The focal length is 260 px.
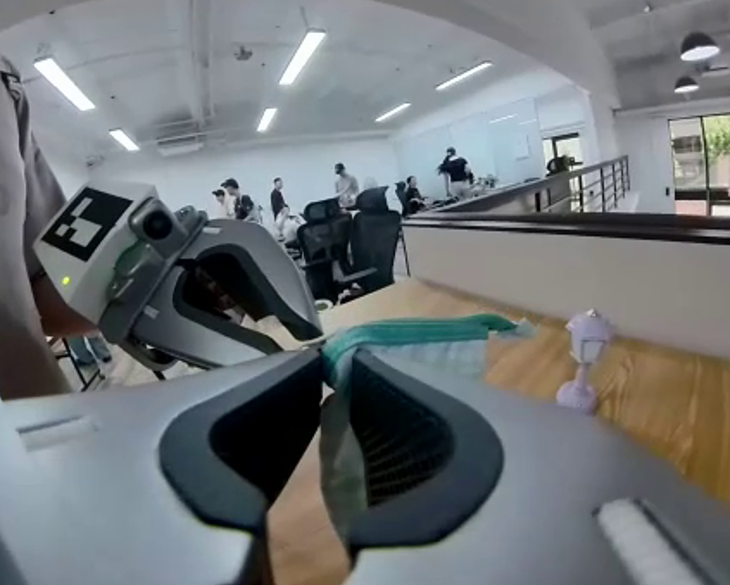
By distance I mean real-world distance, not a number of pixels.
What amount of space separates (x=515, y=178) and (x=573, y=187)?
7.854 ft

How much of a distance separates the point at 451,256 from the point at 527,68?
541.6cm

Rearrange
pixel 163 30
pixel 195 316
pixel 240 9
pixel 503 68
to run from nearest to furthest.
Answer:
1. pixel 195 316
2. pixel 163 30
3. pixel 240 9
4. pixel 503 68

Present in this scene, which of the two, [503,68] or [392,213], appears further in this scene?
[503,68]

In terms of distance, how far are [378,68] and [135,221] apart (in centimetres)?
587.8

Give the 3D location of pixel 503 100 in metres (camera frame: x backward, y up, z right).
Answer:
(-3.953, 3.591, 2.858)

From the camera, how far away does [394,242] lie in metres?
1.646

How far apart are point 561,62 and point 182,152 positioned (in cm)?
687.4

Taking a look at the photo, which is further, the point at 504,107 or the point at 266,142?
the point at 266,142

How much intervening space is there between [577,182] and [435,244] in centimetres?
270.7

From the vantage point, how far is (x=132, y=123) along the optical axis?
333.1 centimetres

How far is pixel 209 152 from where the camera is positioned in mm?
4675

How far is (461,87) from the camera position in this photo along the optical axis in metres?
4.435

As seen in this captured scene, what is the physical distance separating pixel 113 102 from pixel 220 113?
2.285 metres

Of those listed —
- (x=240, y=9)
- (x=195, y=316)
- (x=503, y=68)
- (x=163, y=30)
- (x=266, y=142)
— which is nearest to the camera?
(x=195, y=316)

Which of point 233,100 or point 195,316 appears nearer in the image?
point 195,316

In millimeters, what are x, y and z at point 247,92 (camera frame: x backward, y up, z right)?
(-3868, 3903, -2343)

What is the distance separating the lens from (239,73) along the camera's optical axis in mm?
3113

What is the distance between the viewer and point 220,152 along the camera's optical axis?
4.771 m

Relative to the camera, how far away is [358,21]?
2447 mm

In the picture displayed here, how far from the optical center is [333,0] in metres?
1.935

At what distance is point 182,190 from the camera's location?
4678 mm

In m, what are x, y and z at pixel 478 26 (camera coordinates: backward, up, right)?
(-1.138, 1.749, 0.856)
